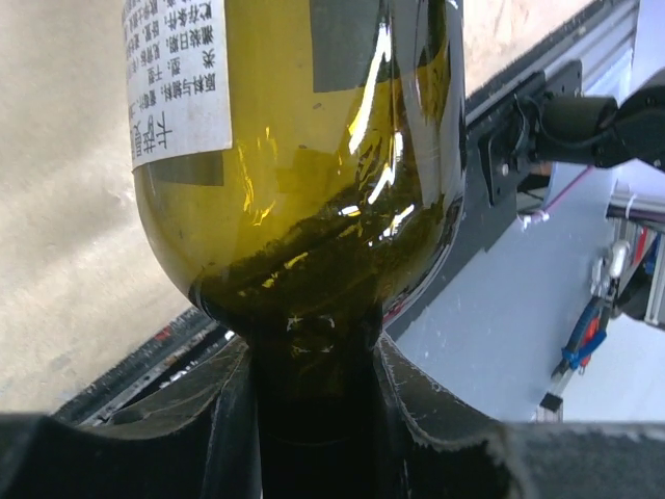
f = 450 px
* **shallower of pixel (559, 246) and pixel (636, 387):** pixel (559, 246)
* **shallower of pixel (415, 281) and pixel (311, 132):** pixel (311, 132)
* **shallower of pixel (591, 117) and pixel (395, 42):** pixel (395, 42)
